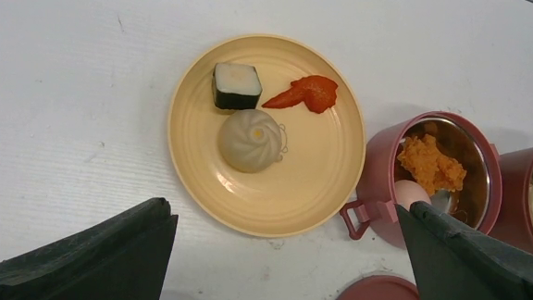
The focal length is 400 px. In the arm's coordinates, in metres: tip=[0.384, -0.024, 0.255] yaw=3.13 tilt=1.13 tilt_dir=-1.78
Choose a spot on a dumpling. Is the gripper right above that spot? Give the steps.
Dumpling: pixel (251, 140)
Going straight down, the gripper lands at: (195, 229)
Error right in the picture ≈ 0.039 m
Error up in the picture ≈ 0.079 m
Picture right, in the arm's axes = (cos(yaw), sin(yaw)) = (cos(3.13), sin(3.13)) = (-1.000, 0.012)
Picture up, in the arm's axes = (-sin(yaw), cos(yaw)) = (-0.012, -1.000)
Move = error right × picture right + error up × picture up = 0.039 × (-1.000, 0.012) + 0.079 × (-0.012, -1.000) = (-0.040, -0.079) m
Target = tip + move = (0.384, -0.024) + (-0.040, -0.079) = (0.344, -0.103) m
Length of the move = √((-0.040)² + (-0.079)²) = 0.089 m
Lined up (within 0.02 m)? 0.089 ≥ 0.02, so no
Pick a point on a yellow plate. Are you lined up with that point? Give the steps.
Yellow plate: pixel (319, 167)
Going straight down, the gripper lands at: (195, 229)
Error right in the picture ≈ 0.122 m
Error up in the picture ≈ 0.067 m
Picture right, in the arm's axes = (cos(yaw), sin(yaw)) = (cos(3.13), sin(3.13)) = (-1.000, 0.012)
Picture up, in the arm's axes = (-sin(yaw), cos(yaw)) = (-0.012, -1.000)
Move = error right × picture right + error up × picture up = 0.122 × (-1.000, 0.012) + 0.067 × (-0.012, -1.000) = (-0.123, -0.066) m
Target = tip + move = (0.384, -0.024) + (-0.123, -0.066) = (0.261, -0.090) m
Length of the move = √((-0.123)² + (-0.066)²) = 0.140 m
Lined up (within 0.02 m)? 0.140 ≥ 0.02, so no
